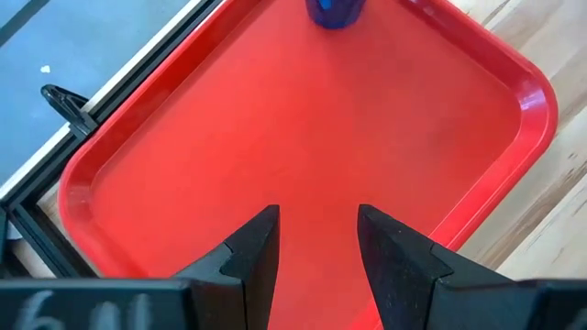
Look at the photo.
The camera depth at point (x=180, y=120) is 339 mm.
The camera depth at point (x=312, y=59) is 337 mm.
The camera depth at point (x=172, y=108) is 342 mm.
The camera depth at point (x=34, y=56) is 1339 mm.
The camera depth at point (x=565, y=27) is 321 mm.
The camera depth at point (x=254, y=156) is 328 mm.
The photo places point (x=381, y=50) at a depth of 332 mm.
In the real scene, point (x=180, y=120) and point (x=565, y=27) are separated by 438 mm, point to point.
